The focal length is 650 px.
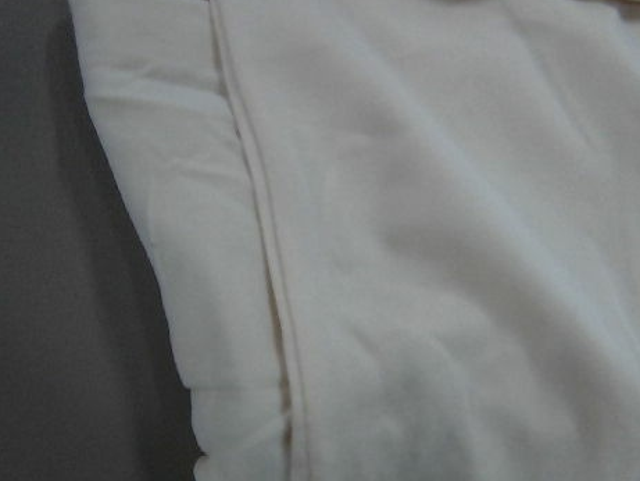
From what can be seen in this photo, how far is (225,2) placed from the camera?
0.172 metres

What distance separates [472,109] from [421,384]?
0.082 meters

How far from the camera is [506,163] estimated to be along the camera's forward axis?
18.6 centimetres

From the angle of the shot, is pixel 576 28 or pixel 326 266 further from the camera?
pixel 576 28

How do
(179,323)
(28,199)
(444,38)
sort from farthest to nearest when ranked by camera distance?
1. (444,38)
2. (28,199)
3. (179,323)

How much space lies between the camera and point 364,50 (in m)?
0.182

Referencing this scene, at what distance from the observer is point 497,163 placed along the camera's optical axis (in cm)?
18.6

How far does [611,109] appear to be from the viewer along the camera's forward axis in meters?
0.196

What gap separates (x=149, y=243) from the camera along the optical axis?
15.2 centimetres

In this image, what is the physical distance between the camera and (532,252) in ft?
0.567

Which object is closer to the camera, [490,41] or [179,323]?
[179,323]

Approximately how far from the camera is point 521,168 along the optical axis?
187 millimetres

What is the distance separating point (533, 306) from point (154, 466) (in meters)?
0.106

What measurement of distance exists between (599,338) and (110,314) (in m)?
0.129

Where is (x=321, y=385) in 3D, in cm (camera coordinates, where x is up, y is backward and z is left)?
(-3.3, -14.5, 0.0)

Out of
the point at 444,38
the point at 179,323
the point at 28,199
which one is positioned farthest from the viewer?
the point at 444,38

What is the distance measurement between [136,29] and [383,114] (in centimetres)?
6.7

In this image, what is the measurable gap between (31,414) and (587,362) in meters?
0.143

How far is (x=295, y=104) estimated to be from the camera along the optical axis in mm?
169

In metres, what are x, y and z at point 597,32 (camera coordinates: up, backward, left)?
(0.065, -0.201, -0.087)

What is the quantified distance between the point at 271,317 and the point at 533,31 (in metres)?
0.122

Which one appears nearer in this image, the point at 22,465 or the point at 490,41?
the point at 22,465

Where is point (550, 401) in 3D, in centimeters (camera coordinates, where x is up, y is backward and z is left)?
(-4.3, -17.0, -6.1)
